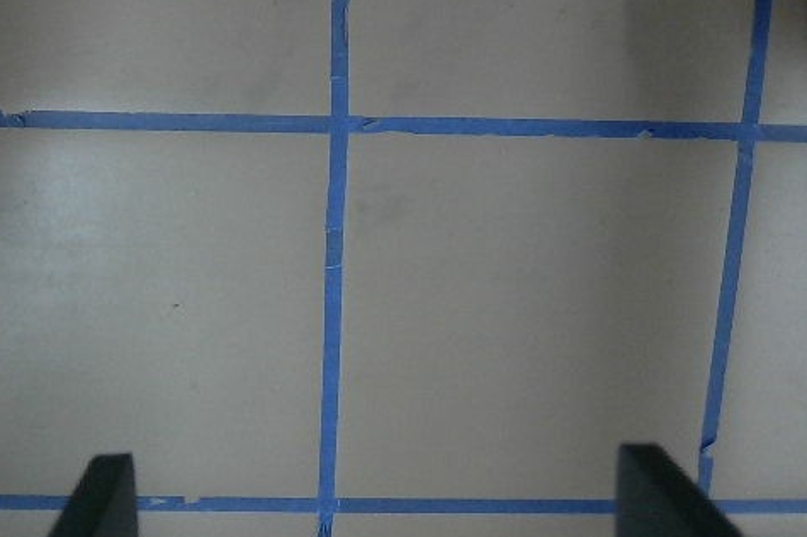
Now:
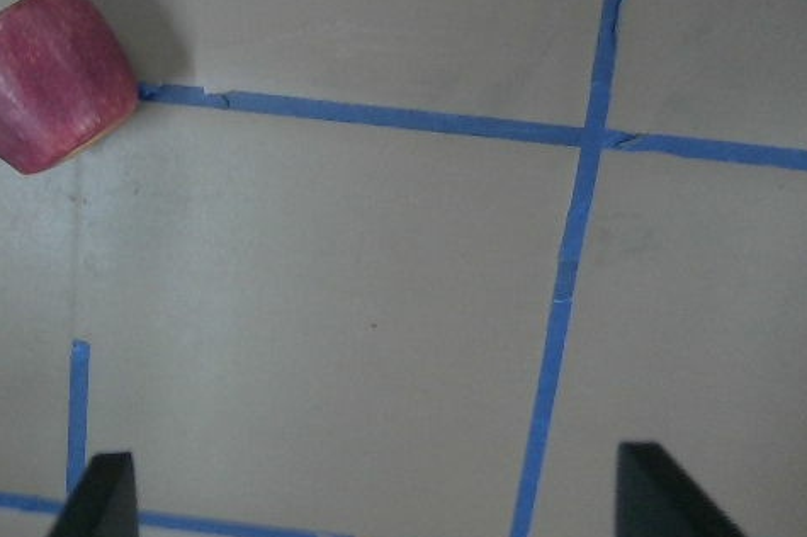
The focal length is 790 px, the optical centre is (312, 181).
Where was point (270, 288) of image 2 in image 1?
[82, 280]
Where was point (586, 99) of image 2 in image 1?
[329, 92]
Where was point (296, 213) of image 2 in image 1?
[96, 212]
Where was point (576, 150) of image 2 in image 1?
[327, 136]
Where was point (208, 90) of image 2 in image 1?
[5, 112]
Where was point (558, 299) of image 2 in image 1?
[330, 266]
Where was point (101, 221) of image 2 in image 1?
out of view
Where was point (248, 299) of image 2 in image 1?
[64, 293]
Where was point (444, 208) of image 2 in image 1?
[223, 196]
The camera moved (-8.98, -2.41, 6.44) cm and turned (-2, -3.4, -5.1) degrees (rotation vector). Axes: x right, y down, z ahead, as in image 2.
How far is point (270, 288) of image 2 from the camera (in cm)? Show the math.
Same point in image 1: (82, 280)
Lens distortion: small
Corrected for the turn = (82, 280) rotated by (2, 3.4, 5.1) degrees = (126, 232)
Disparity in x = 126 − 270 = -144 px
Pixels from centre = 126 − 312 = -186 px
Depth = (focal length × move right − pixels from centre × move ahead) / disparity = (790 × (-8.98) − (-186) × 6.44) / (-144) = (-7094.2 − (-1197.84)) / (-144) = -5896.36 / (-144) = 40.9 cm
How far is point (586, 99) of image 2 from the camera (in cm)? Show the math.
Same point in image 1: (329, 92)
Lens distortion: small
Corrected for the turn = (329, 92) rotated by (2, 3.4, 5.1) degrees = (385, 68)
Disparity in x = 385 − 586 = -201 px
Pixels from centre = 385 − 312 = 73 px
Depth = (focal length × move right − pixels from centre × move ahead) / disparity = (790 × (-8.98) − 73 × 6.44) / (-201) = (-7094.2 − 470.12) / (-201) = -7564.32 / (-201) = 37.6 cm
